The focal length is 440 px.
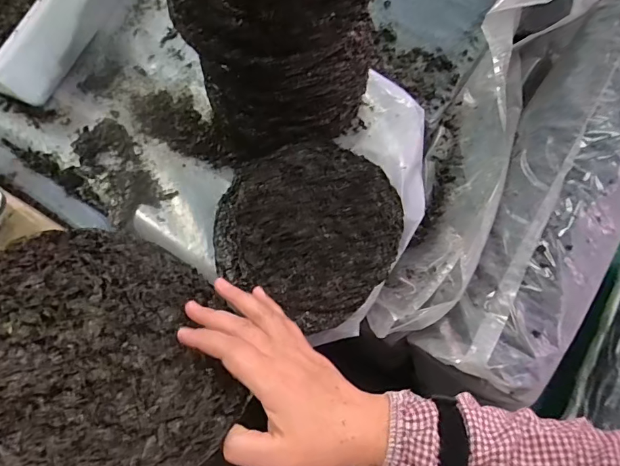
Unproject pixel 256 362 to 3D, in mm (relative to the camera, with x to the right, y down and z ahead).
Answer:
(-38, 91, 310)

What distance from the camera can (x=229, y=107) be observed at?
524mm

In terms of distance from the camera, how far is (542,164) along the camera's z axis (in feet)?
2.125

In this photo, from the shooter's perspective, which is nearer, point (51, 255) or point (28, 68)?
point (51, 255)

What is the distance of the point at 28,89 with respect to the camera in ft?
1.795

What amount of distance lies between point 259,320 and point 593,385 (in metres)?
1.156

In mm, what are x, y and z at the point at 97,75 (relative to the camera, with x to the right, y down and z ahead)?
(-298, -220, 615)

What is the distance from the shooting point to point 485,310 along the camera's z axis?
573 millimetres

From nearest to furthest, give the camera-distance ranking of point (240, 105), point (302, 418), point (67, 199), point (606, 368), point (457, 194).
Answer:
point (302, 418) → point (240, 105) → point (67, 199) → point (457, 194) → point (606, 368)

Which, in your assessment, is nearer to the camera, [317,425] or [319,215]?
[317,425]

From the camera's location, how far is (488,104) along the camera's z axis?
2.318 ft

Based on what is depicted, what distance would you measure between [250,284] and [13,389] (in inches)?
10.70

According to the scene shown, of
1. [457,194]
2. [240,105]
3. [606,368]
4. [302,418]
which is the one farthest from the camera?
[606,368]

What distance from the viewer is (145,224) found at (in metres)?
0.555

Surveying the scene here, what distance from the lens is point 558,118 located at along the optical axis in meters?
0.682

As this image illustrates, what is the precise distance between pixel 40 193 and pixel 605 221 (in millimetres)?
761

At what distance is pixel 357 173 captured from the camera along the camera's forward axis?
1.768 feet

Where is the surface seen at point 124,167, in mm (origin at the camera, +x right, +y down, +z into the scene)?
(-241, -85, 570)

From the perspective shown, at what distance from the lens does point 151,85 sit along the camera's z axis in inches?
23.93

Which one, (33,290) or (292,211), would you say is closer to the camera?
(33,290)

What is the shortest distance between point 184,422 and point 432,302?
1.291 feet

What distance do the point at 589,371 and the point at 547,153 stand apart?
79.4 centimetres

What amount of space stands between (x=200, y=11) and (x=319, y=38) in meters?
0.116
